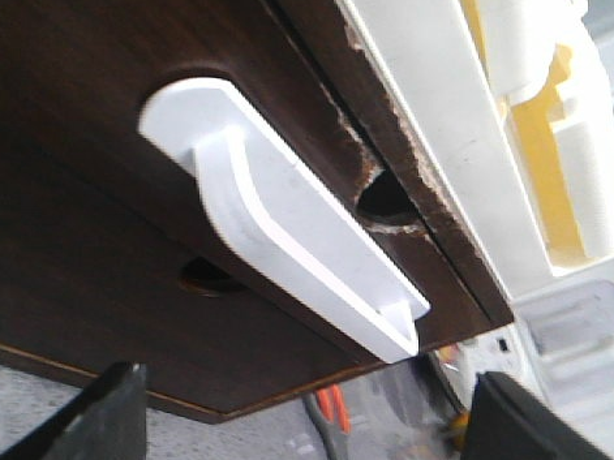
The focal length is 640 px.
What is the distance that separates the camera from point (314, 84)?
0.180 meters

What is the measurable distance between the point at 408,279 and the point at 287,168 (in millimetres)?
120

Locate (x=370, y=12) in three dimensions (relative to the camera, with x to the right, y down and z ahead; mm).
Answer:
(17, -58, 171)

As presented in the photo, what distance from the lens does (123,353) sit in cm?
30.7

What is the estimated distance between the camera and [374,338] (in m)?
0.261

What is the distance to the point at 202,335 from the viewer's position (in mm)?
305

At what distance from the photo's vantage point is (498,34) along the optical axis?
0.191 m

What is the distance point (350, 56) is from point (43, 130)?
0.279 feet

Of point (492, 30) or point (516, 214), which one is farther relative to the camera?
point (516, 214)

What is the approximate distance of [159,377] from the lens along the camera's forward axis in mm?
340

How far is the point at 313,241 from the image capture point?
0.240m

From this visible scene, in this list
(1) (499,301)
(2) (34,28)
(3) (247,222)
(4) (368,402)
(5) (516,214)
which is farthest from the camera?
(4) (368,402)

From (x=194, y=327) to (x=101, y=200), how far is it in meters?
0.108

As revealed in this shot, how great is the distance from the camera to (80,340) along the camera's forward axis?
0.287 meters

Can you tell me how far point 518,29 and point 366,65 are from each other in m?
0.050

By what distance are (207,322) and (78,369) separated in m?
0.070

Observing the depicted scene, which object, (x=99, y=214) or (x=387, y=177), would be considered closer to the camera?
(x=99, y=214)

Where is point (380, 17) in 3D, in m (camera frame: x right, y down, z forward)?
(0.020, -0.057, 0.173)

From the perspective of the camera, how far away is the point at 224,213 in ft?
0.579

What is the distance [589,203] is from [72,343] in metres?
0.237

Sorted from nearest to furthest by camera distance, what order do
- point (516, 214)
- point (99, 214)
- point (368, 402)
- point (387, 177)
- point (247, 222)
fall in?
point (247, 222) < point (99, 214) < point (387, 177) < point (516, 214) < point (368, 402)

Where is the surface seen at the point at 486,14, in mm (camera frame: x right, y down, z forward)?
(52, -62, 185)

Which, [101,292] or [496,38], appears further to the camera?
[101,292]
